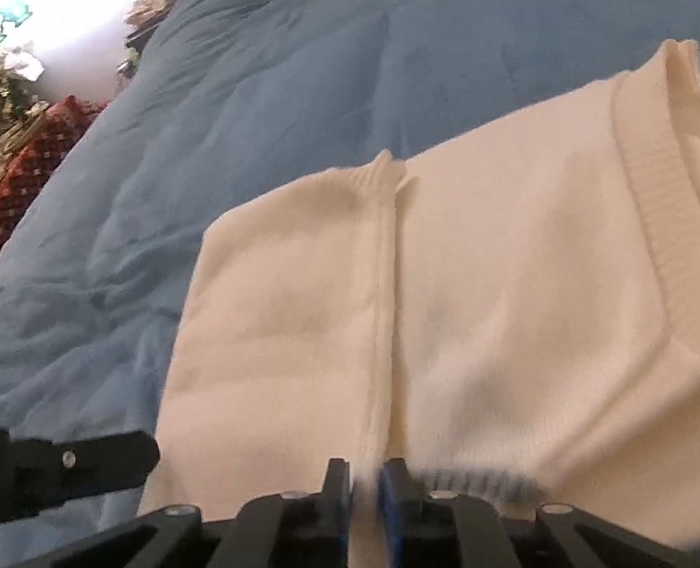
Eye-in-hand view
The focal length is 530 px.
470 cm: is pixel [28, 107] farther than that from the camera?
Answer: no
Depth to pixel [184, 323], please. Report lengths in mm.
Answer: About 267 mm from the camera.
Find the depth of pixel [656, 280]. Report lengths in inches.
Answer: Close to 5.5 in.
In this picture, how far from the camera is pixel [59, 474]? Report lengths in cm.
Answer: 16.1 cm, roughly.
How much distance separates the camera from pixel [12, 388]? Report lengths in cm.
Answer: About 35.9 cm from the camera.
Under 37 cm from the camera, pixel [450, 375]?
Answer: yes
